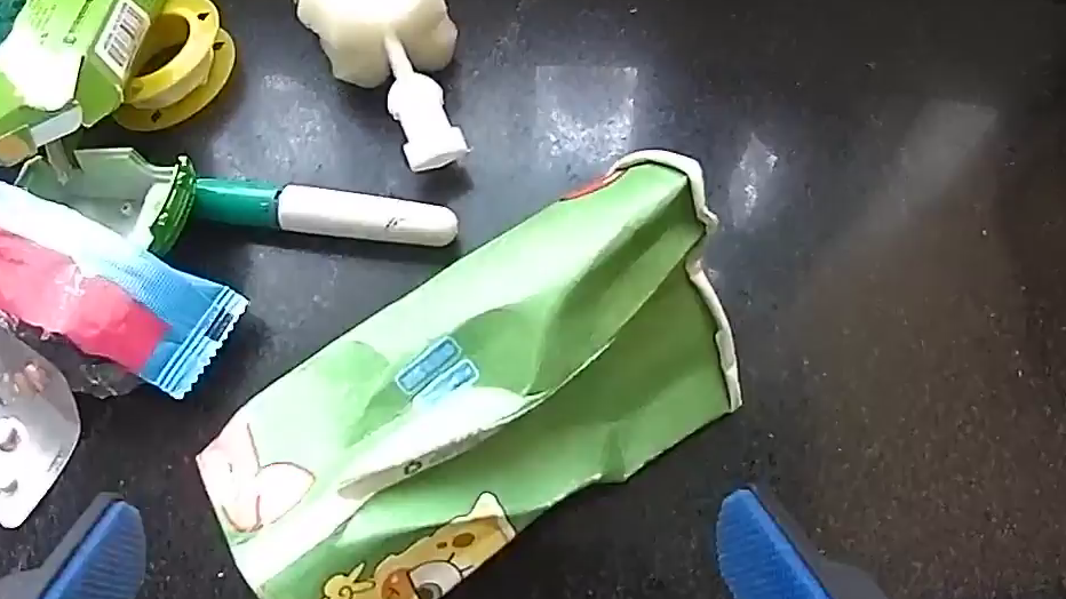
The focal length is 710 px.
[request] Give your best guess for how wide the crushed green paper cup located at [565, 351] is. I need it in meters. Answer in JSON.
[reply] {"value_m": 0.068}
